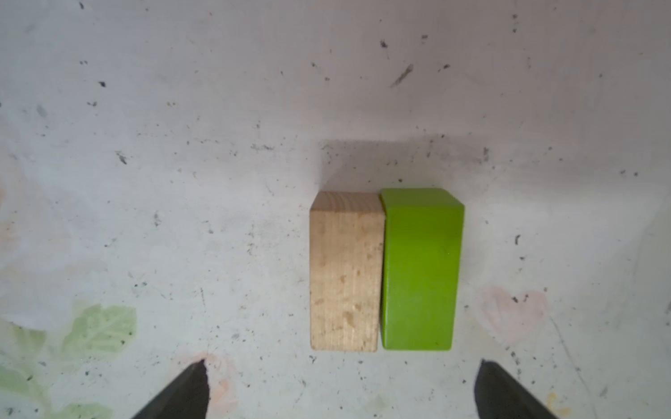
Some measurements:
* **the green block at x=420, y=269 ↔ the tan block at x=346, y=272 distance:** 0.029m
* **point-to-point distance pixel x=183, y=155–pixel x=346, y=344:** 0.109m
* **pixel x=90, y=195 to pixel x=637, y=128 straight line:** 0.253m
